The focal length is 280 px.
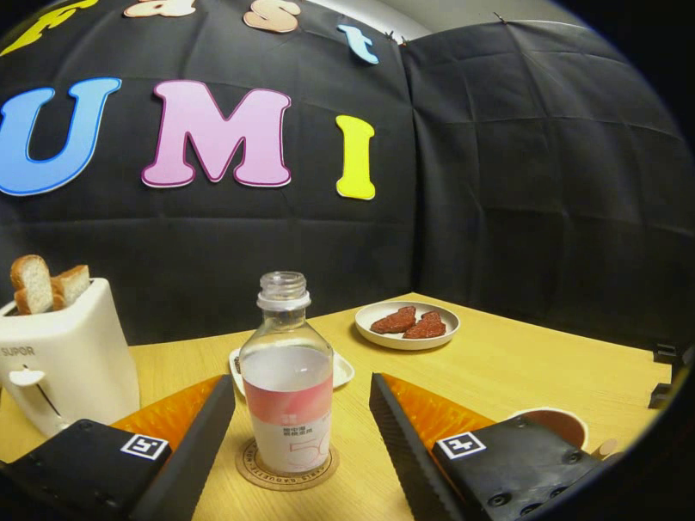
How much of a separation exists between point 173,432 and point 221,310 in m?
0.524

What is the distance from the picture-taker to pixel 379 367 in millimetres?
381

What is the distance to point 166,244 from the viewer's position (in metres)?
0.458

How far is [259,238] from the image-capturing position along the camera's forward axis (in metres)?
0.600

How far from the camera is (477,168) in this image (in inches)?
36.83

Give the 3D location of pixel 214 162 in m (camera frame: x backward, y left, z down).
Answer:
(-0.507, 0.270, -0.239)

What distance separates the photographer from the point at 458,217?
1.003 meters

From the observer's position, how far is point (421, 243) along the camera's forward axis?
107.6cm

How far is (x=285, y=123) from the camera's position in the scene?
2.032 ft

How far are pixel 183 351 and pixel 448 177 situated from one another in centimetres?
106.4

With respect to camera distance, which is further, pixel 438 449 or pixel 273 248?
pixel 273 248

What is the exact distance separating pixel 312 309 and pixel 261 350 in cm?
59.1

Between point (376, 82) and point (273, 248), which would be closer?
point (273, 248)

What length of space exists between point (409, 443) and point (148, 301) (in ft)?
1.778

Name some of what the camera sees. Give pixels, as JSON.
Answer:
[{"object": "coaster", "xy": [286, 482]}]

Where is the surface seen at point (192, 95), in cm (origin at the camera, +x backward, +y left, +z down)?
(-44.3, 32.0, -41.9)

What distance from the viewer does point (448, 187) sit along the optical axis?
1.019 m

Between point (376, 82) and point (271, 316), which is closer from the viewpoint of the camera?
point (271, 316)
